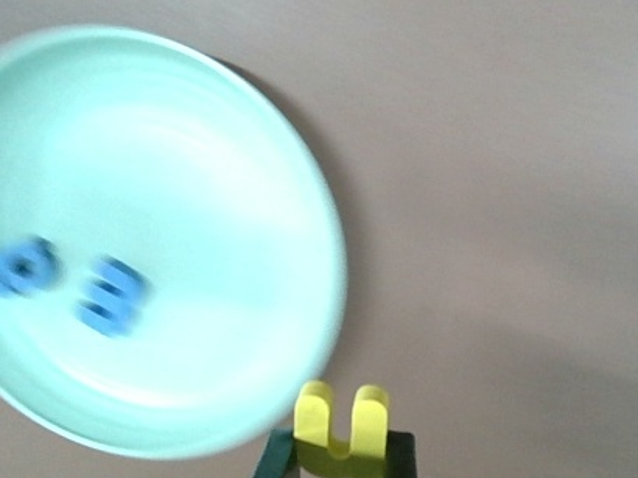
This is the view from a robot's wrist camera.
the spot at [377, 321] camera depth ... 29.2 centimeters
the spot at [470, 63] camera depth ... 25.6 centimeters
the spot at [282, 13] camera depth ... 26.7 centimeters
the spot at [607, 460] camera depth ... 28.6 centimeters
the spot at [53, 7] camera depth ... 28.7 centimeters
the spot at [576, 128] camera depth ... 25.4 centimeters
